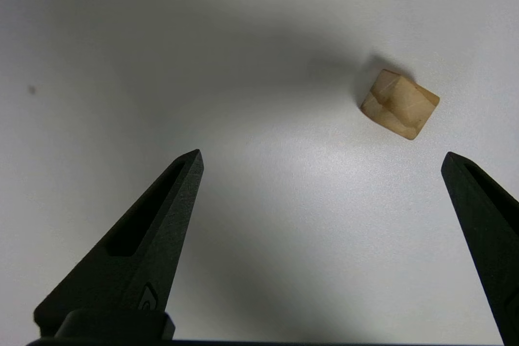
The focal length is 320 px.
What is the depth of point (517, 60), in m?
0.18
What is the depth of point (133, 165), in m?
0.18
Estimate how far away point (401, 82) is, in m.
0.15
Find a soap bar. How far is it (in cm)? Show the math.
Position in the image: (400, 104)
Opposite edges: (371, 88), (426, 120)
Size in the image = sqrt((426 - 371)**2 + (120 - 88)**2) = 64 px
Physical size ~ 3.4 cm
Depth = focal length * physical size / size in the image = 320 * 3.4 / 64 = 17.0 cm
